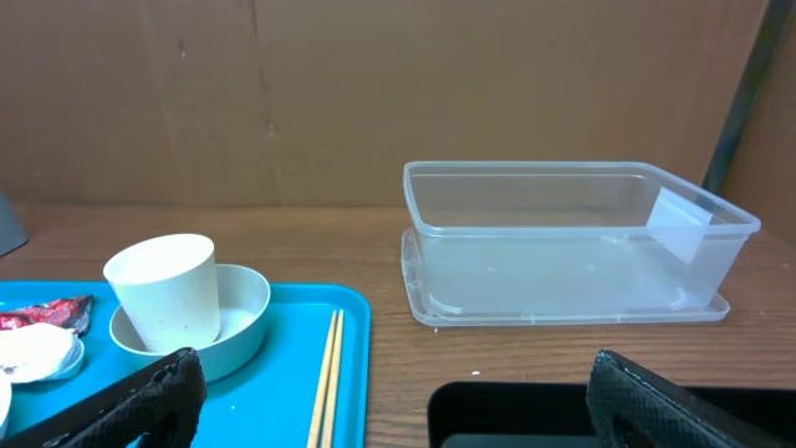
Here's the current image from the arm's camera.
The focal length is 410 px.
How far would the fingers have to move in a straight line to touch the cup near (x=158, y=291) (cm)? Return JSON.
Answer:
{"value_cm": 25.8}
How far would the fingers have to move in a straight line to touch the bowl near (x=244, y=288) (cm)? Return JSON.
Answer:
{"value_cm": 31.9}
